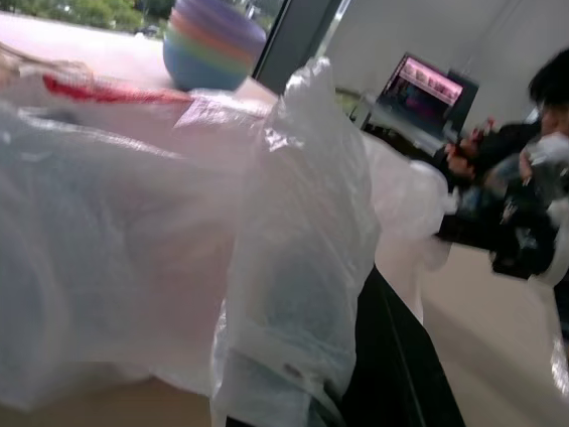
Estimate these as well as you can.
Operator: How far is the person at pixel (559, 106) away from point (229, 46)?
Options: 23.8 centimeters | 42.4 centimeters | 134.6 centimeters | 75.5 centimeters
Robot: 75.5 centimeters
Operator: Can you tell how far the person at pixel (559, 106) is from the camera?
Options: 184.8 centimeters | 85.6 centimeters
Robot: 85.6 centimeters
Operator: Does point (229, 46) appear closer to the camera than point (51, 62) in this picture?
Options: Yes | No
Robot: No
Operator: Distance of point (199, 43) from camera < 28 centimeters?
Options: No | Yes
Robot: No
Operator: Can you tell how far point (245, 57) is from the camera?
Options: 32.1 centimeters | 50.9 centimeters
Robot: 50.9 centimeters
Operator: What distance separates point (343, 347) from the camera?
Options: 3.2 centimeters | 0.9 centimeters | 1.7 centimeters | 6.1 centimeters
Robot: 6.1 centimeters
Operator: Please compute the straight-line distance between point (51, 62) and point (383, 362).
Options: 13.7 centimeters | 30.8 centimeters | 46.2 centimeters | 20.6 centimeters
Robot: 46.2 centimeters
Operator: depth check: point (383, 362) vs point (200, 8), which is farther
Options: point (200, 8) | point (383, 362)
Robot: point (200, 8)
